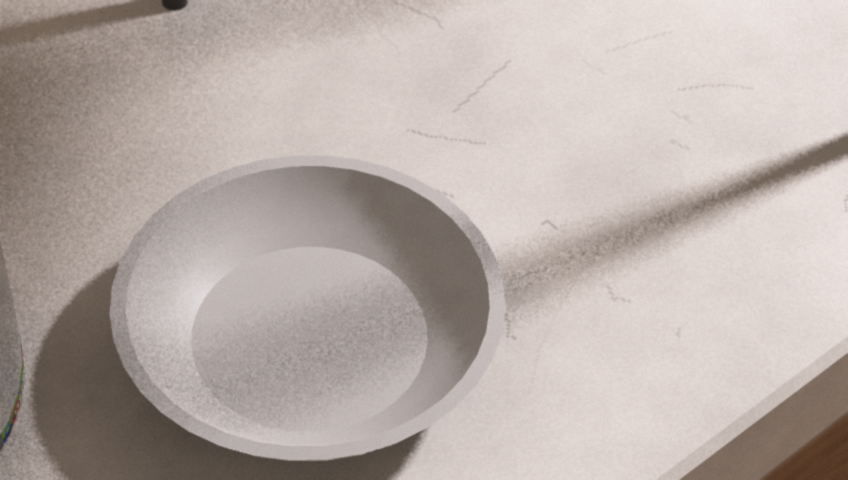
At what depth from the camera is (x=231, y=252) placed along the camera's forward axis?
404mm

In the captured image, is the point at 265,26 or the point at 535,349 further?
the point at 265,26

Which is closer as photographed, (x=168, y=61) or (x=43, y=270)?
(x=43, y=270)

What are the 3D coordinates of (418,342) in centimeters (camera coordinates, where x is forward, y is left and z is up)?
(39.2, 0.1, -2.0)

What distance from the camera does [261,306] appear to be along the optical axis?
39.7 centimetres

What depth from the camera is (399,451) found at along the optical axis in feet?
1.247

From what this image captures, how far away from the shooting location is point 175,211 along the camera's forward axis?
0.398m

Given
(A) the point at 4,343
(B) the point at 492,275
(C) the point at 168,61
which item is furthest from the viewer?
(C) the point at 168,61

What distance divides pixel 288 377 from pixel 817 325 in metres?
0.107

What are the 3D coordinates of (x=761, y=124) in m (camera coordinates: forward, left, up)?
(0.440, -0.074, 0.025)

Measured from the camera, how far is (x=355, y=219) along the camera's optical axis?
0.408m

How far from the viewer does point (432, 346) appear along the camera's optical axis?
0.391 meters

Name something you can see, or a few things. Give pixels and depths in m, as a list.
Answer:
- bowl (307, 307): 0.397 m

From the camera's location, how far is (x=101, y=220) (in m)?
0.417

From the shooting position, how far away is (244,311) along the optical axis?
0.396 meters

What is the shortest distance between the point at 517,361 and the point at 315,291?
4.3cm

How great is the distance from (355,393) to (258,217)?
4.6 cm

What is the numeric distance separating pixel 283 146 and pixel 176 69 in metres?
0.034
